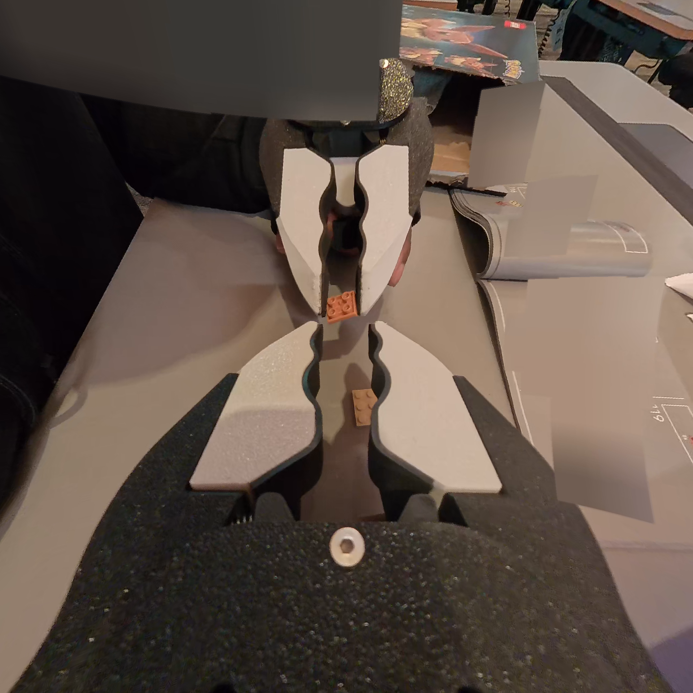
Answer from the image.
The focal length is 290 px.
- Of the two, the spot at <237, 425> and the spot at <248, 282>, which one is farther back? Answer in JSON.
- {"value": "spot at <248, 282>"}
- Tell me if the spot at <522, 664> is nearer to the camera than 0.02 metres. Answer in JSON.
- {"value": false}
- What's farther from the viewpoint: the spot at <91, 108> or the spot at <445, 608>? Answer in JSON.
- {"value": "spot at <91, 108>"}
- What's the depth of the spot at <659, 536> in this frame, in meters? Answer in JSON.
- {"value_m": 0.158}
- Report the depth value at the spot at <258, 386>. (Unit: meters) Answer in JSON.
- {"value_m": 0.089}
